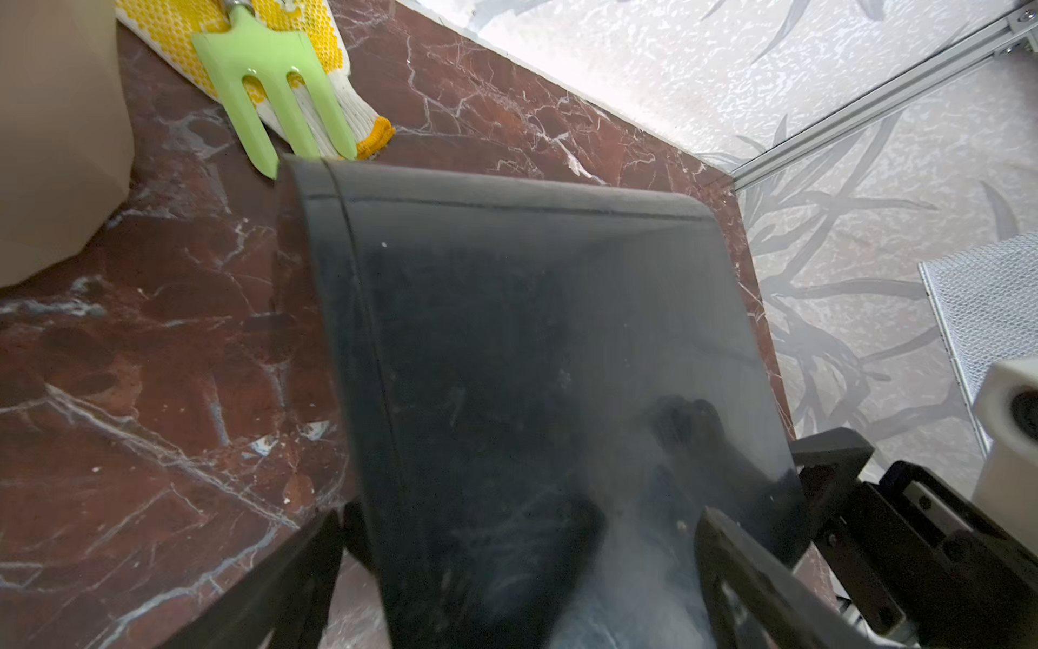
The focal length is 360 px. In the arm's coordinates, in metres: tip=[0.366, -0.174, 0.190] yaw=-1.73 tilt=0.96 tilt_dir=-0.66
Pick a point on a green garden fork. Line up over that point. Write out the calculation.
Green garden fork: at (270, 84)
Spot straight below the gripper: (516, 528)
Error right in the picture ≈ -0.093 m
Error up in the picture ≈ 0.239 m
Picture right, in the arm's axes = (cos(yaw), sin(yaw)) = (cos(-1.73), sin(-1.73)) = (-0.159, -0.987)
Picture up, in the arm's axes = (-sin(yaw), cos(yaw)) = (0.987, -0.159)
Move = error right × picture right + error up × picture up = -0.093 × (-0.159, -0.987) + 0.239 × (0.987, -0.159) = (0.251, 0.054) m
Target = tip + move = (0.366, -0.174) + (0.251, 0.054) = (0.617, -0.120) m
Length of the move = √(0.251² + 0.054²) = 0.257 m
Lined up before moving (within 0.02 m)? 0.257 ≥ 0.02, so no
